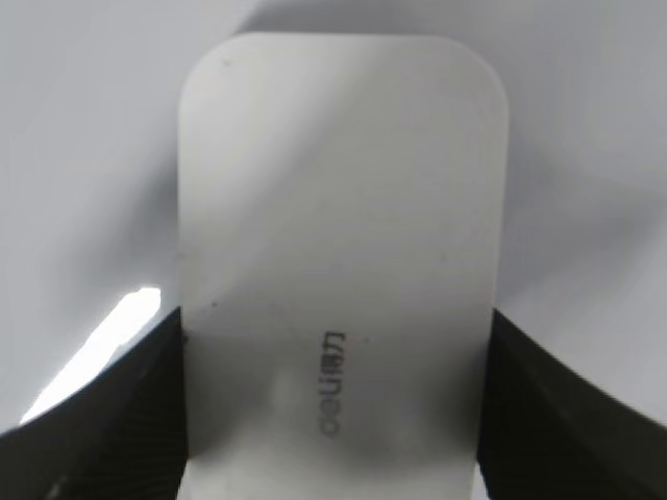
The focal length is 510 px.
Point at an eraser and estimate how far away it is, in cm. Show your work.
Position in the image: (339, 260)
Opposite edges: (181, 266), (496, 266)
Size in pixels = 496 - 181 = 315 px
Real size ~ 5.8 cm
Depth = focal length * real size / size in pixels = 510 * 5.8 / 315 = 9.4 cm
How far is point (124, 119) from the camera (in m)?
0.129
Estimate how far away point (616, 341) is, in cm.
15.9
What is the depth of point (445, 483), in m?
0.103
